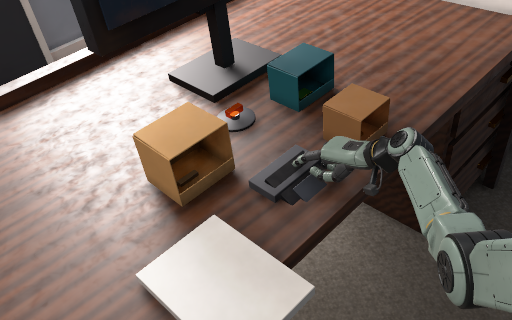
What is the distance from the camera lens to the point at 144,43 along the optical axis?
187.2cm

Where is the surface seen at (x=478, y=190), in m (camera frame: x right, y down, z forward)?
(1.003, 0.137, 2.109)

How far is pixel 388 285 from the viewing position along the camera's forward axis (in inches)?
70.33

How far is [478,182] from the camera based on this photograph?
214.7 cm

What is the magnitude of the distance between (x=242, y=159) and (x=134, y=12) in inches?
18.98

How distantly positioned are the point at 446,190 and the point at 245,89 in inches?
34.55

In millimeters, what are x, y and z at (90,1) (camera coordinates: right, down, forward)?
(-407, -390, 1150)

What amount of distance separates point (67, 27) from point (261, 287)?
128.68 inches

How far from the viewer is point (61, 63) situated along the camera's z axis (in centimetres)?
170.0

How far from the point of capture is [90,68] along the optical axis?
1.755 m

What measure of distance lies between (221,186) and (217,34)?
1.882 feet

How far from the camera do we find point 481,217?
1.990 meters

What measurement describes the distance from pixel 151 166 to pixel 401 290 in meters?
1.119

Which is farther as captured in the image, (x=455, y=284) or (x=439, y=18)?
(x=439, y=18)

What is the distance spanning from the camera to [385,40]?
1.683 metres

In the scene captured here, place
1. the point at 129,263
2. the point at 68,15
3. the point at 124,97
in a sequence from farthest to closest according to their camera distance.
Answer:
1. the point at 68,15
2. the point at 124,97
3. the point at 129,263

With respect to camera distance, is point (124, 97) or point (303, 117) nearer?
point (303, 117)

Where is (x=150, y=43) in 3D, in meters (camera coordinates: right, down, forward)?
(-0.421, -0.464, 1.866)

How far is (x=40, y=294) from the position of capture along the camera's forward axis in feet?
3.245

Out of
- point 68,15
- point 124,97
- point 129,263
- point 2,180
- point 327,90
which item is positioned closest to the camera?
point 129,263

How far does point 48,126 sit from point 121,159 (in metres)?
0.342

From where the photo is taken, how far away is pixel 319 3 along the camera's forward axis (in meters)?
1.993

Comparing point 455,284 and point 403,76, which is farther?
point 403,76
